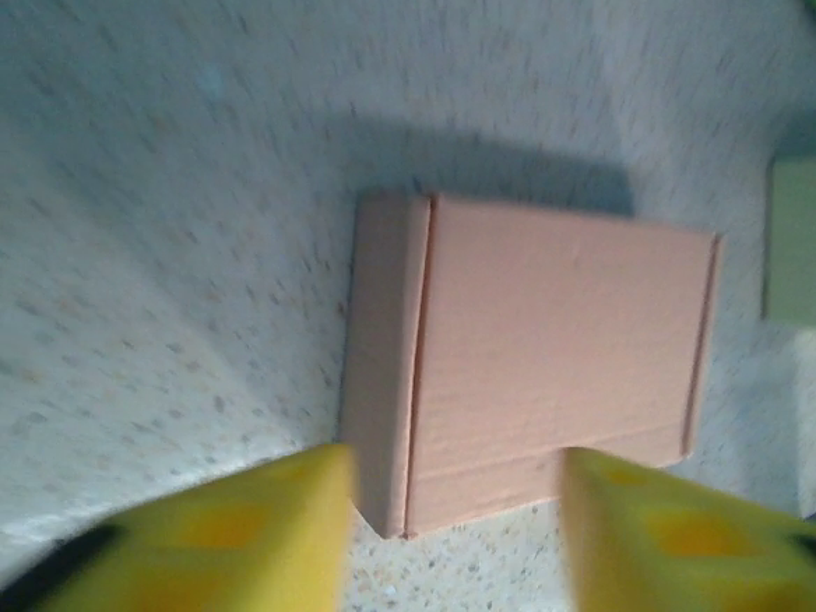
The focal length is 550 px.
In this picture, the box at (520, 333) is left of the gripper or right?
right
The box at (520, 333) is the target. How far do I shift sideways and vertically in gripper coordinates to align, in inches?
right by 1 inch, down by 1 inch
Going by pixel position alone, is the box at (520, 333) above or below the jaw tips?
above
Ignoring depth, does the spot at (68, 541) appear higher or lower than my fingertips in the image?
lower
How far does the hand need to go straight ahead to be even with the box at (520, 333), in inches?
3 inches
